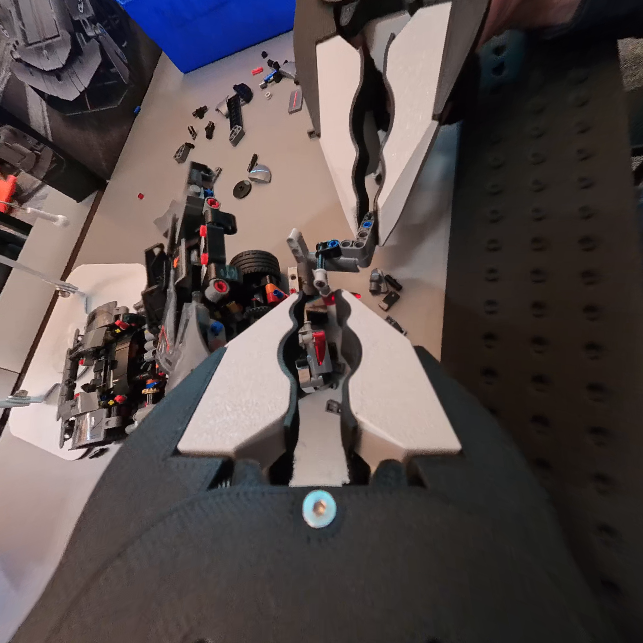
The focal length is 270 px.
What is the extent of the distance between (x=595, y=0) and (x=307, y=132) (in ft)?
0.73

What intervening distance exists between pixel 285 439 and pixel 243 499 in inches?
0.86

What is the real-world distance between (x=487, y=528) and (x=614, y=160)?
0.24 meters

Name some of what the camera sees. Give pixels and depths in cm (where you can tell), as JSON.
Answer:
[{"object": "small grey sub-assembly", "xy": [313, 351]}, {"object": "dark box", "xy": [69, 69], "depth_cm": 37.3}, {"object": "beam", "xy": [362, 240], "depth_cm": 15.2}, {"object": "black dotted mat", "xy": [539, 313], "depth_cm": 15.8}, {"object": "blue bin", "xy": [208, 31], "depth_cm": 37.4}]

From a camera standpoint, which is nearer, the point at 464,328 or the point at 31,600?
the point at 464,328

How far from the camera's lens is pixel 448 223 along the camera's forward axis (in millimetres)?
213

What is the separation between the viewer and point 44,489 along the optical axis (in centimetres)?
28.7

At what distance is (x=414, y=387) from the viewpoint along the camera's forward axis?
0.258 feet

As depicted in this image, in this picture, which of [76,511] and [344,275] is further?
[76,511]

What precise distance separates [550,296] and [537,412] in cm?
6.7

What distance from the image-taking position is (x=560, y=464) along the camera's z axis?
13.6 centimetres

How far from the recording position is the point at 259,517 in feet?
0.16

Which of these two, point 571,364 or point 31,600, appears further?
point 31,600

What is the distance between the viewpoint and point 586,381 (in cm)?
14.2

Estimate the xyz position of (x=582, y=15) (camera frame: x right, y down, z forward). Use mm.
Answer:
(167, -196, 173)

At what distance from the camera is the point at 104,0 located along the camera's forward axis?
15.96 inches

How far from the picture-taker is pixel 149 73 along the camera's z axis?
1.553 ft

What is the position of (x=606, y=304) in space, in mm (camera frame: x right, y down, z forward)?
(156, -9, 148)
